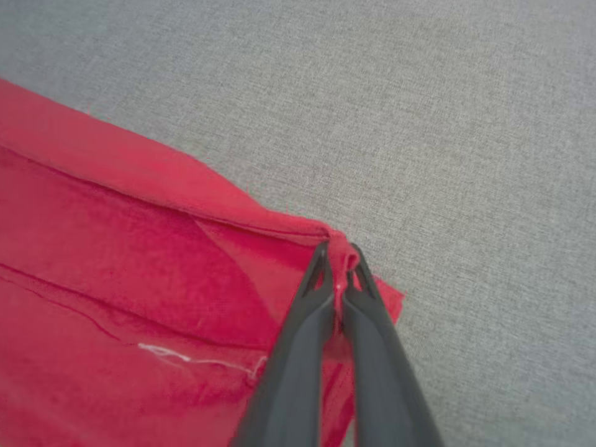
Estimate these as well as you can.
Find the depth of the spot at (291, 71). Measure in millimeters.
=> 193
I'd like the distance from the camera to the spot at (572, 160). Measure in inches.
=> 6.2
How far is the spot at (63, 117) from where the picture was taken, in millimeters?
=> 198
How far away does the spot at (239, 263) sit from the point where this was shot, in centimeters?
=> 15.8
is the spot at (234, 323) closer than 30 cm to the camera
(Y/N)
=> Y.
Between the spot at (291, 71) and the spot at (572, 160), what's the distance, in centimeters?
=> 17.4
